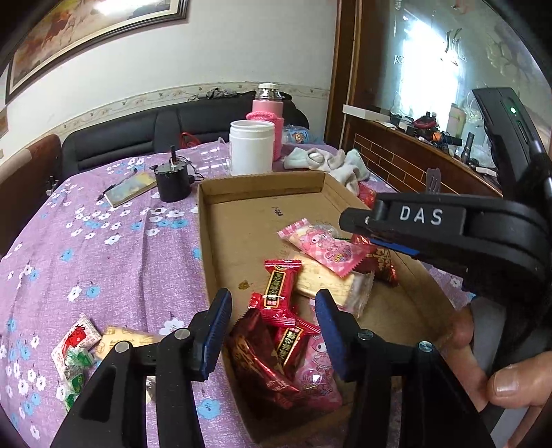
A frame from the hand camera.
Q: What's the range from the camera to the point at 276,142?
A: about 44.7 cm
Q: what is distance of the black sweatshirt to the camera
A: black sweatshirt not visible
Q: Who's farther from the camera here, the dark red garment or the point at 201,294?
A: not in frame
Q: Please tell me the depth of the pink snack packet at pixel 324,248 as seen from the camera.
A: about 19.8 cm
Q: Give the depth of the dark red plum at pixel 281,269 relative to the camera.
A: dark red plum not visible
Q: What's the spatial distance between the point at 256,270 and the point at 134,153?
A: about 134.8 cm
